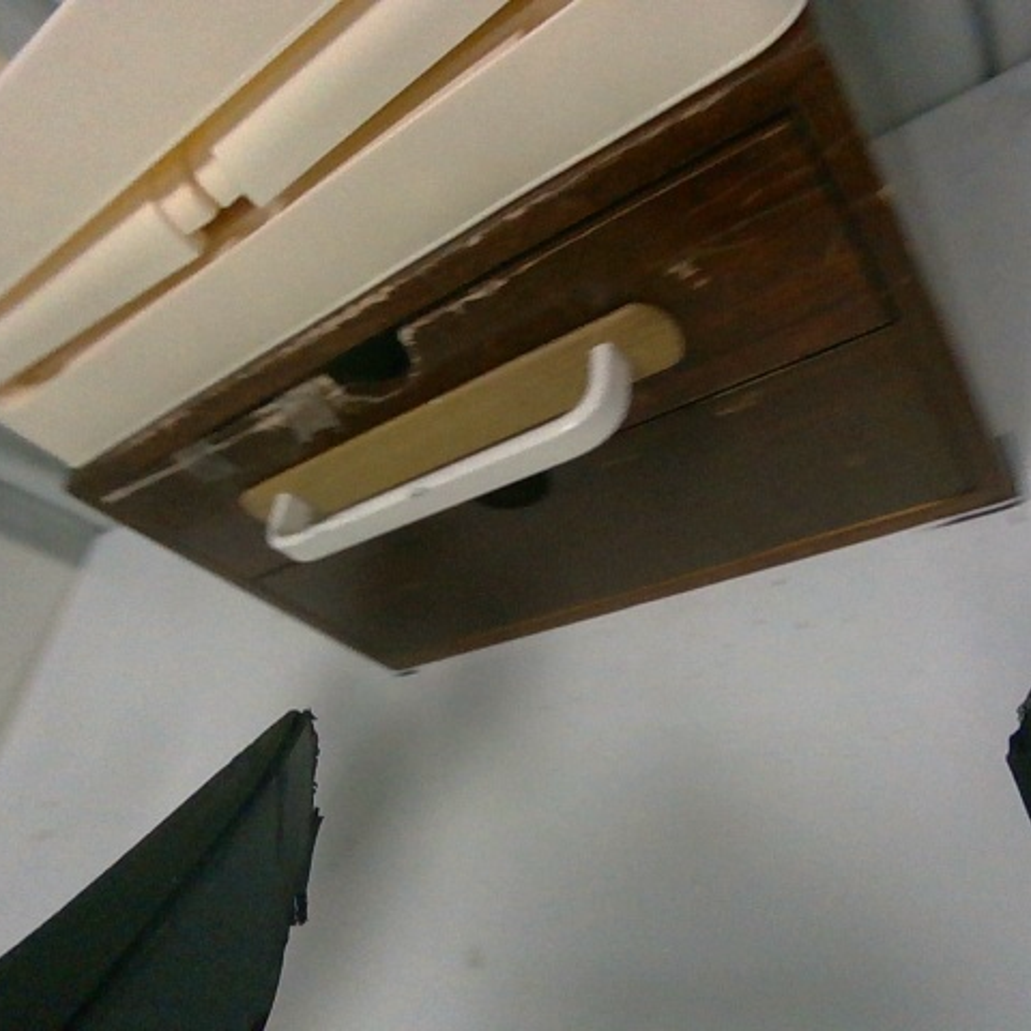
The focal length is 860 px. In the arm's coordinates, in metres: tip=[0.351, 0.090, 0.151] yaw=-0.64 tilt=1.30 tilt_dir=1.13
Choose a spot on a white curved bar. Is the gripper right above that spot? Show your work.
White curved bar: at (570, 434)
Going straight down, the gripper lands: right of the image
Offset right in the image ≈ -0.059 m
Offset up in the image ≈ 0.152 m
Image right, in the arm's axes = (cos(yaw), sin(yaw)) = (cos(-0.64), sin(-0.64)) = (0.802, -0.597)
Image up, in the arm's axes = (-sin(yaw), cos(yaw)) = (0.597, 0.802)
Move = offset right * image right + offset up * image up = -0.059 * (0.802, -0.597) + 0.152 * (0.597, 0.802) = (0.043, 0.157) m
New position = tip + move = (0.351, 0.090) + (0.043, 0.157) = (0.394, 0.247) m
Distance to move = sqrt(0.043^2 + 0.157^2) = 0.163 m
Lined up (within 0.02 m)? 0.163 >= 0.02, so no
